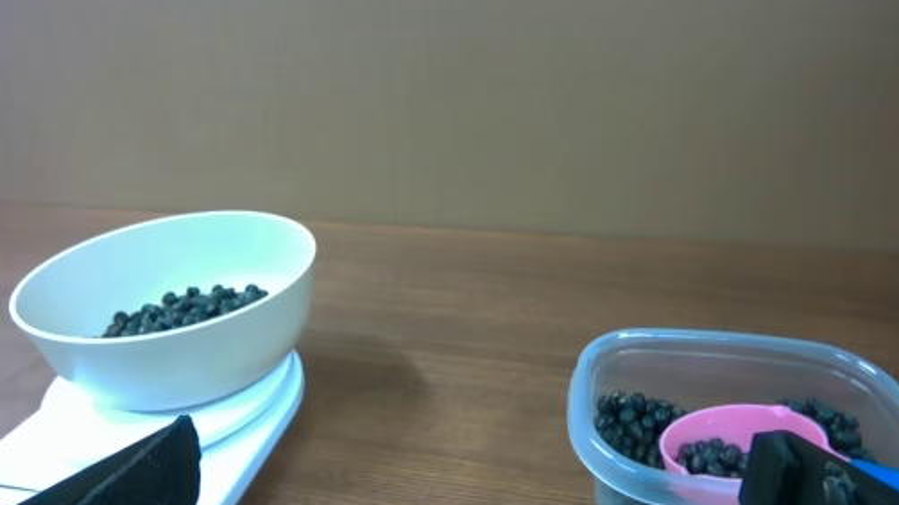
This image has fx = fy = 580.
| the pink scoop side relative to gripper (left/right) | Right |
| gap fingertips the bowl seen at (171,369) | 0.257 meters |
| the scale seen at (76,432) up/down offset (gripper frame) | Down 0.157 meters |
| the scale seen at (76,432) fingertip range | 0.327 meters |
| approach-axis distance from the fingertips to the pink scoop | 0.166 meters |
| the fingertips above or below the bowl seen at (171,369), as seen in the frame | Below |
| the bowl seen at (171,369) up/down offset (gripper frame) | Down 0.110 meters |
